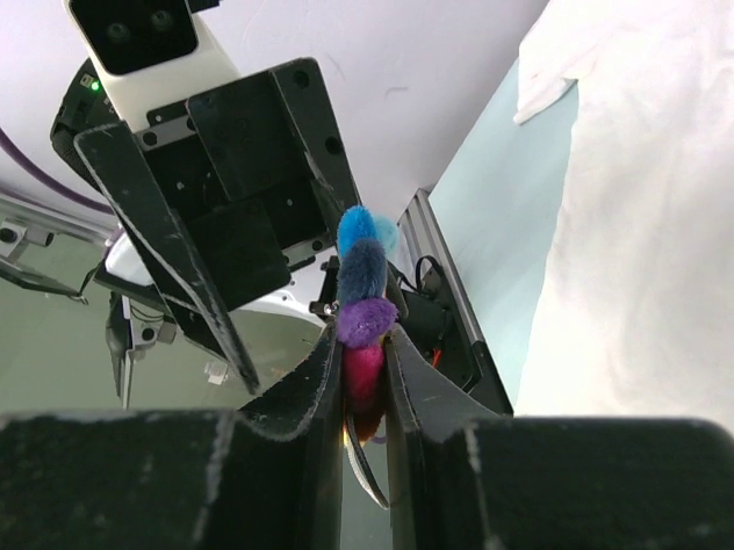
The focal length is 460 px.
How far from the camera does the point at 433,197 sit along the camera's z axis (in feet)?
2.31

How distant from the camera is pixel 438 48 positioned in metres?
0.63

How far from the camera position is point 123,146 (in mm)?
174

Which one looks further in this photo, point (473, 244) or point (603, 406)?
point (473, 244)

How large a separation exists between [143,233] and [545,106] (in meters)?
0.46

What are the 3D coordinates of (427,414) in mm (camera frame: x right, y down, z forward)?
(10, 23, 75)

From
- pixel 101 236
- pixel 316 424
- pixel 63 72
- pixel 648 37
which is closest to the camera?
pixel 316 424

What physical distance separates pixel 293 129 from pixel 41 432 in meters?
0.19

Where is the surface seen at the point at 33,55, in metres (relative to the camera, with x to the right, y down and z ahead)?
(-0.436, -0.287, 0.592)

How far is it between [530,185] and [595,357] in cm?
21.7

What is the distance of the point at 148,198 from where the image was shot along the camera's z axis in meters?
0.17

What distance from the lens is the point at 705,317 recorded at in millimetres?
263

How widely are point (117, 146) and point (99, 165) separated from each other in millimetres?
10

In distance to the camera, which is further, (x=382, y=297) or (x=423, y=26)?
(x=423, y=26)

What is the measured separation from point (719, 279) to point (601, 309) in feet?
0.27

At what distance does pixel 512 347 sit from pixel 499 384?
3.6 cm

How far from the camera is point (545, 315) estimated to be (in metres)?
0.38

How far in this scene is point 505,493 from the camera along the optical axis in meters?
0.03

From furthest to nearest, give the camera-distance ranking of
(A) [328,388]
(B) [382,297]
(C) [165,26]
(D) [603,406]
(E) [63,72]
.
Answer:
(E) [63,72] > (D) [603,406] > (C) [165,26] > (B) [382,297] > (A) [328,388]

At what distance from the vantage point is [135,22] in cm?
18.0

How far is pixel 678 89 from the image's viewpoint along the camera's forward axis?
0.34 meters

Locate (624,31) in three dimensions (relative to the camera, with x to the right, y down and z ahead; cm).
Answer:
(23.9, -22.6, 41.7)

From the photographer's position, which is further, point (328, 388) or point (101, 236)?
point (101, 236)
